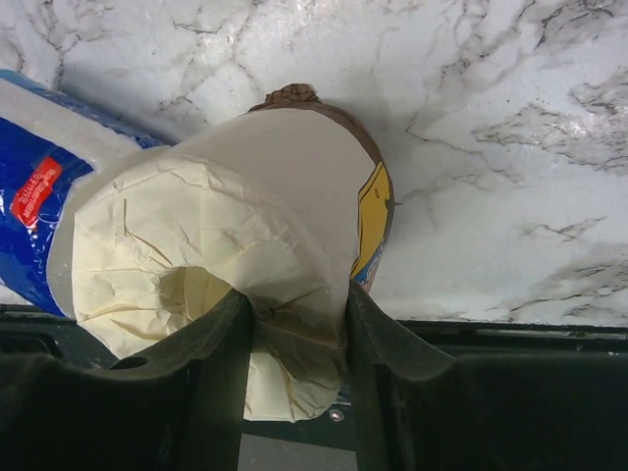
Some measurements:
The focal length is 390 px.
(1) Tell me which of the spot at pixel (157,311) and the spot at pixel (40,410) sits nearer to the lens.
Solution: spot at pixel (40,410)
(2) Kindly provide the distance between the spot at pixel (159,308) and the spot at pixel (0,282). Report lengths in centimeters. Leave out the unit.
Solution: 11.5
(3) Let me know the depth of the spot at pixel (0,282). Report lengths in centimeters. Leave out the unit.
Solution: 19.3
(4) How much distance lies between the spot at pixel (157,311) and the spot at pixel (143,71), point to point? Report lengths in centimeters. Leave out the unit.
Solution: 15.9
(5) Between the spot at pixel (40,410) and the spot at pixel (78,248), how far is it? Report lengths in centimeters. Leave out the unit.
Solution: 11.4
